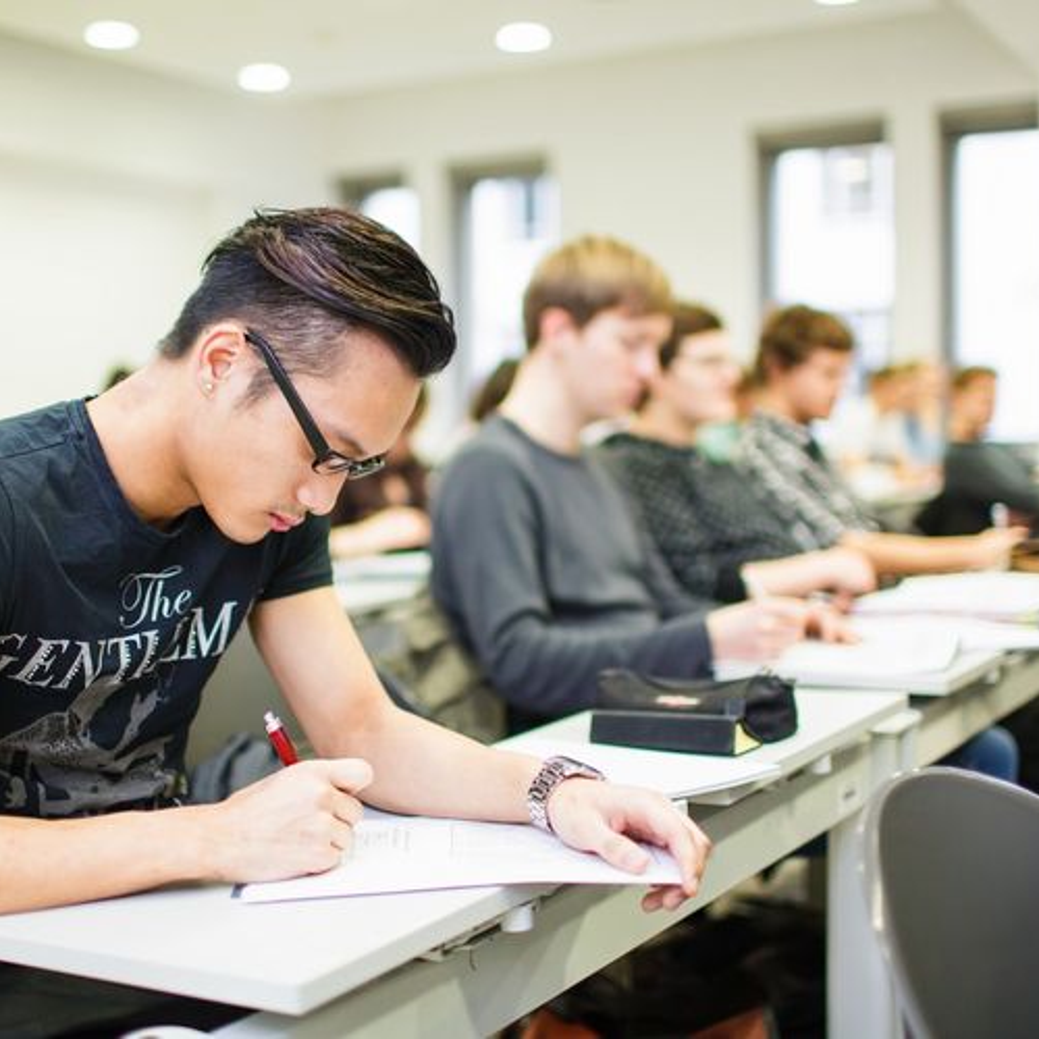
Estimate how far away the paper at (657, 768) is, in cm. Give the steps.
Edge pixels: (500, 746), (778, 765)
Actual span ≈ 28.2 cm
Span in the image = sqrt((778 - 500)^2 + (765 - 746)^2) = 279 px
Focal length ≈ 1460 px
Depth = focal length * actual span / span in the image = 1460 * 28.2 / 279 = 147.6 cm
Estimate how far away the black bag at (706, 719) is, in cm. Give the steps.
Edge pixels: (592, 712), (797, 716)
Actual span ≈ 22.5 cm
Span in the image = sqrt((797 - 592)^2 + (716 - 712)^2) = 205 px
Depth = focal length * actual span / span in the image = 1460 * 22.5 / 205 = 160.2 cm
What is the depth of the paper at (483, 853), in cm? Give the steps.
Edge pixels: (230, 894), (681, 872)
Actual span ≈ 36.3 cm
Span in the image = sqrt((681 - 230)^2 + (894 - 872)^2) = 452 px
Depth = focal length * actual span / span in the image = 1460 * 36.3 / 452 = 117.3 cm
